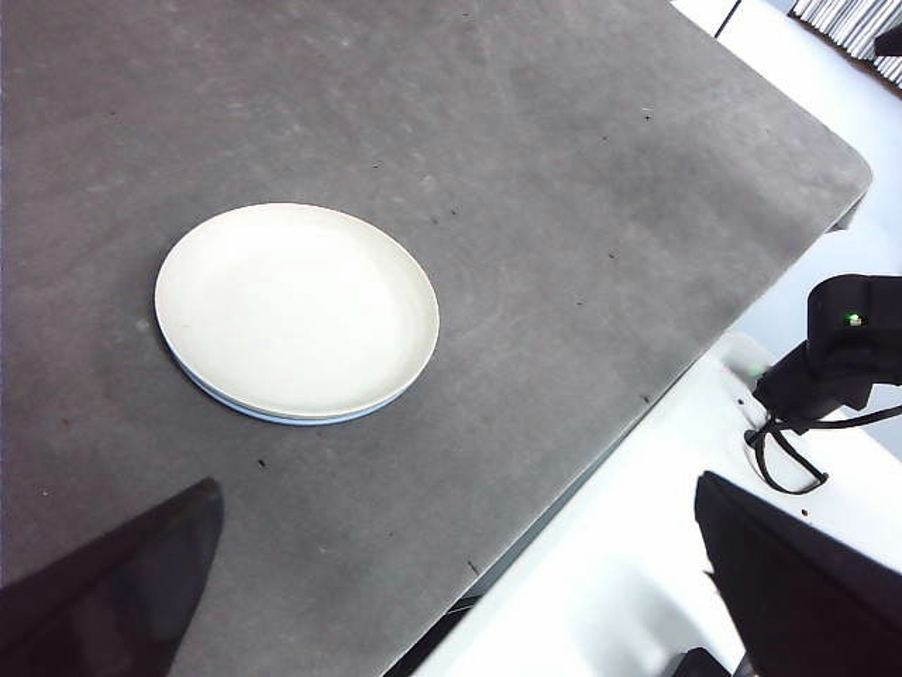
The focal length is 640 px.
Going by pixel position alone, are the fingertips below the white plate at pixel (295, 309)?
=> Yes.
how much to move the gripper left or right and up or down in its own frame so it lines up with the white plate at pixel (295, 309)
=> Move the gripper 13.1 cm to the left and 8.2 cm down.
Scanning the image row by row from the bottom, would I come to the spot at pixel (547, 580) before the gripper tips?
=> Yes.
